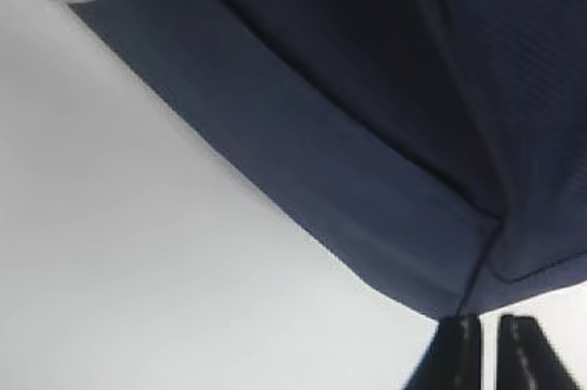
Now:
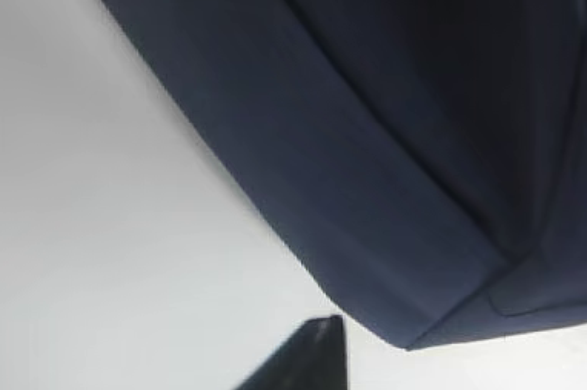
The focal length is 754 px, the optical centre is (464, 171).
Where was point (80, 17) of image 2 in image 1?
[84, 63]
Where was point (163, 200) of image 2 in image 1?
[198, 225]
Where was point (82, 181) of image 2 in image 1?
[118, 222]
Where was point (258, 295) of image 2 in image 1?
[308, 301]
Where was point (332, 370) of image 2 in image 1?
on the gripper
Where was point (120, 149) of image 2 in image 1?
[147, 184]
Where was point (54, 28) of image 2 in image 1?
[61, 79]
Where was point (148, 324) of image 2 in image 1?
[208, 348]
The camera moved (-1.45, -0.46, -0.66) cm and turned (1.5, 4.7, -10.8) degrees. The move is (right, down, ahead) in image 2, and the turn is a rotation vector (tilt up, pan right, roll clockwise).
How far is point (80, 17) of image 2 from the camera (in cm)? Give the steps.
In image 1: (84, 63)
Lens distortion: small
Without the rotation = (84, 63) rotated by (-1.5, -4.7, 10.8) degrees = (32, 1)
Shift in x = 32 - 80 = -48 px
Pixels from centre = 32 - 464 = -432 px
Depth = (focal length * move right - pixels from centre * move ahead) / shift = (754 * (-1.45) - (-432) * (-0.66)) / (-48) = (-1093.3 - 285.12) / (-48) = -1378.42 / (-48) = 28.7 cm
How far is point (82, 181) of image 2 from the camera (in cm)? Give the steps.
In image 1: (118, 222)
Lens distortion: small
Without the rotation = (118, 222) rotated by (-1.5, -4.7, 10.8) degrees = (34, 170)
Shift in x = 34 - 82 = -48 px
Pixels from centre = 34 - 464 = -430 px
Depth = (focal length * move right - pixels from centre * move ahead) / shift = (754 * (-1.45) - (-430) * (-0.66)) / (-48) = (-1093.3 - 283.8) / (-48) = -1377.1 / (-48) = 28.7 cm
